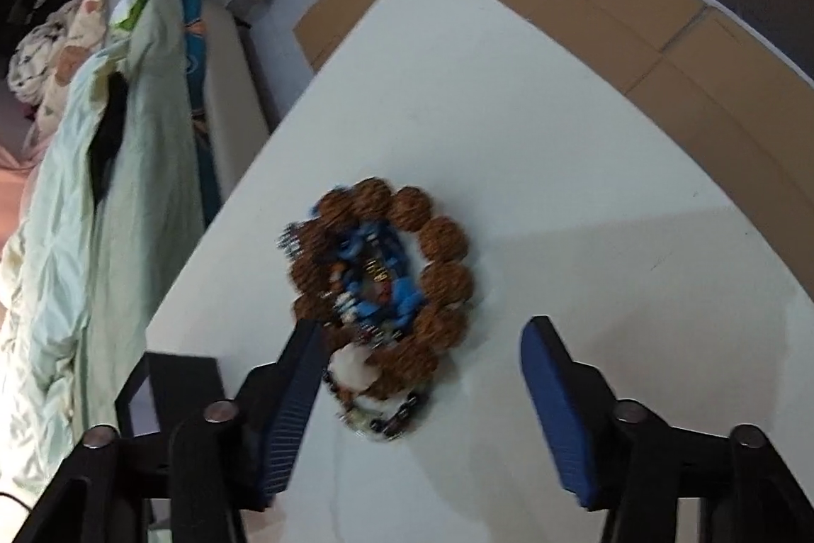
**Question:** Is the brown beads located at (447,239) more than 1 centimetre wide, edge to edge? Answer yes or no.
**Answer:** Yes

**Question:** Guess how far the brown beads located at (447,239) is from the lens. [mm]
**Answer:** The depth is 172 millimetres.

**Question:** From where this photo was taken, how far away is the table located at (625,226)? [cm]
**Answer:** Estimated at 14.1 centimetres.

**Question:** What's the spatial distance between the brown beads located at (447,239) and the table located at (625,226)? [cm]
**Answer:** Looks like 6.8 centimetres.

